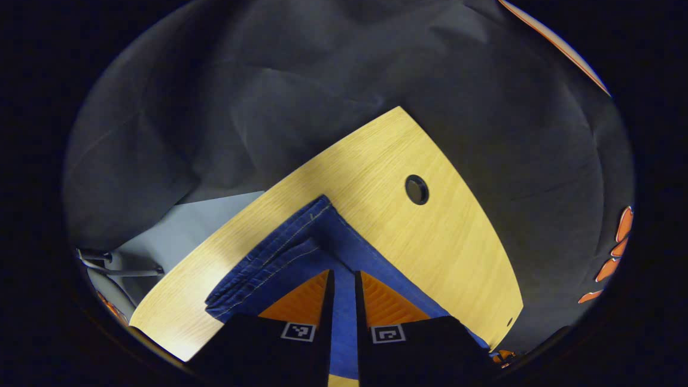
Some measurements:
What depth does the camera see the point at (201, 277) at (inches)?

Looks like 6.3 in.

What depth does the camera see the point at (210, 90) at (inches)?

Looks like 13.3 in.

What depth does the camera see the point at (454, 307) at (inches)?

Looks like 11.4 in.

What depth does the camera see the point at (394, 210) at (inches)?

Looks like 11.8 in.

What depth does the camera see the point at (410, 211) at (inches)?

Looks like 12.4 in.

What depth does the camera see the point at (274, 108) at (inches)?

Looks like 17.9 in.

